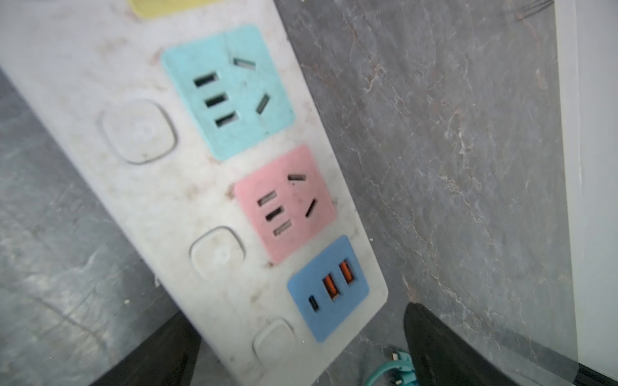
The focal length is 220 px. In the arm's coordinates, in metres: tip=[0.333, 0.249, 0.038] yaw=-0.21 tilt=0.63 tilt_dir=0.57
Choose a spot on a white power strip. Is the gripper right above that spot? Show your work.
White power strip: at (80, 51)
Going straight down, the gripper lands at: (299, 314)
Offset right in the picture ~ -0.066 m
Offset up in the picture ~ 0.086 m
Picture right, in the arm's axes = (cos(yaw), sin(yaw)) = (cos(-0.21), sin(-0.21)) = (0.978, -0.208)
Picture up, in the arm's axes = (-sin(yaw), cos(yaw)) = (0.208, 0.978)
Move = offset right * picture right + offset up * picture up = -0.066 * (0.978, -0.208) + 0.086 * (0.208, 0.978) = (-0.047, 0.098) m
Goal = tip + move = (0.333, 0.249) + (-0.047, 0.098) = (0.286, 0.347) m
Distance to move = sqrt((-0.047)**2 + 0.098**2) = 0.109 m
Lined up (within 0.02 m)? 0.109 >= 0.02, so no
